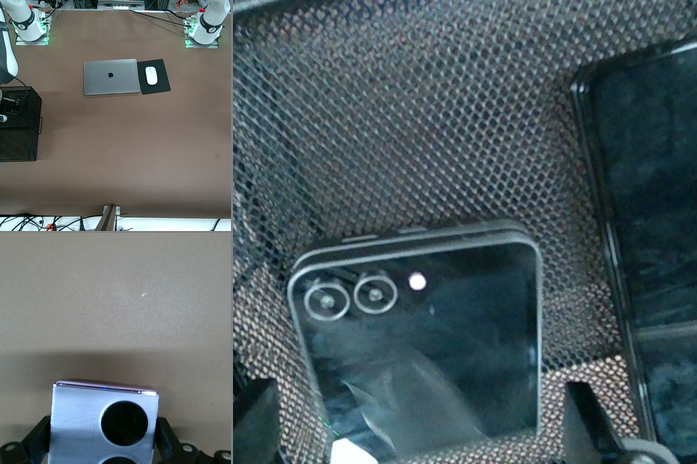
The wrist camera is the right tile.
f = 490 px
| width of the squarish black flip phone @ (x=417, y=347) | 0.079 metres. |
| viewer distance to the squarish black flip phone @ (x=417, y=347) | 0.160 metres. |
